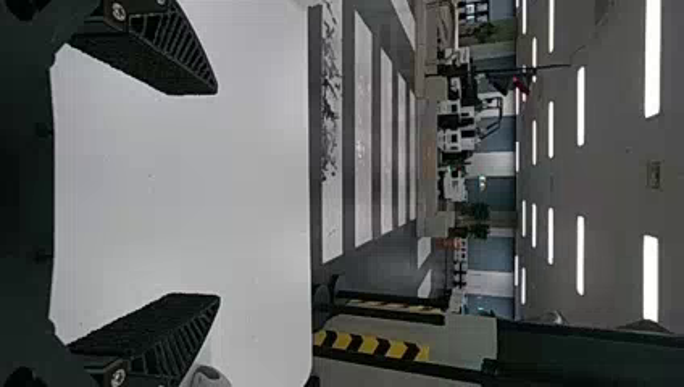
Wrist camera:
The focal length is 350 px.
Input: how much farther is the point at x=434, y=291 compared to the point at x=341, y=266
Output: roughly 6.74 m
Input: how much farther is the point at x=354, y=302 compared to the point at x=291, y=274
Output: roughly 2.42 m
Input: how much farther is the point at x=323, y=121 compared to the point at x=176, y=266
Output: roughly 2.21 m
